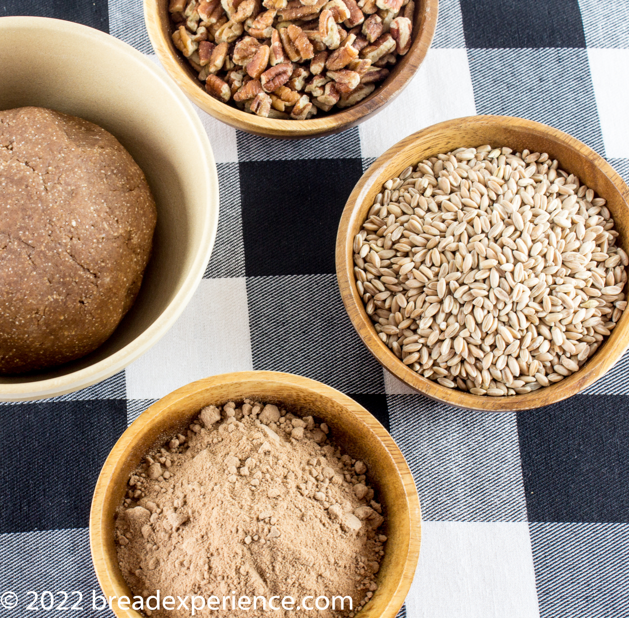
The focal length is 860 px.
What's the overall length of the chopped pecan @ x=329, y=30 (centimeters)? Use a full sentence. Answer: The actual length of the chopped pecan @ x=329, y=30 is close to 1.4 cm.
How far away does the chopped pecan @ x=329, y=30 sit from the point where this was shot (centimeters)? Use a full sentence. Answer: Measured from the camera, the chopped pecan @ x=329, y=30 is 31.1 cm away.
